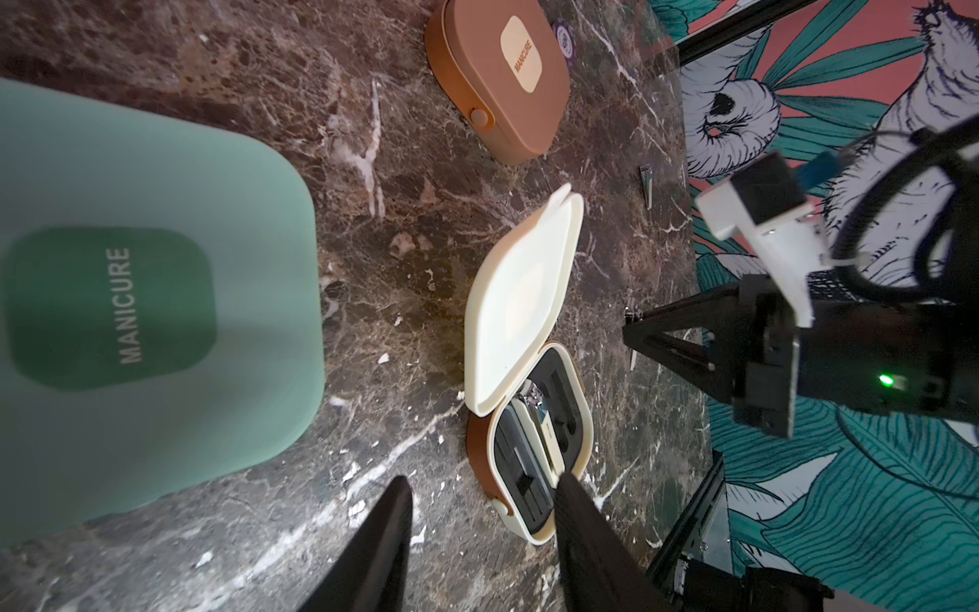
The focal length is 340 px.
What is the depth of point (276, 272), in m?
0.122
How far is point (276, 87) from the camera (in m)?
0.151
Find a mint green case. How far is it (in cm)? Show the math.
Pixel: (158, 265)
Edge pixels: (162, 117), (162, 494)
Size in the image = 494 − 117 = 377 px
Real size ≈ 10.4 cm
Distance from the camera = focal length × real size ÷ size in the image = 340 × 10.4 ÷ 377 = 9.4 cm
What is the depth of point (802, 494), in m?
0.585
